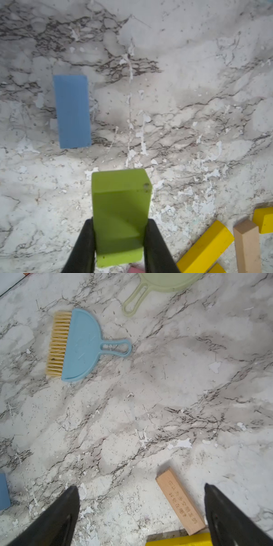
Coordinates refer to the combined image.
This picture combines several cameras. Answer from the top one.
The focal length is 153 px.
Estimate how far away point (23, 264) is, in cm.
16.5
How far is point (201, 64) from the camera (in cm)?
17.3
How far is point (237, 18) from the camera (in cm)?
17.4
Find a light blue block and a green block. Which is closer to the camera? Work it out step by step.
Light blue block: at (71, 111), depth ≈ 13.5 cm
Green block: at (120, 208), depth ≈ 7.6 cm
Compare the depths: 7.6 < 13.5
Closer: green block
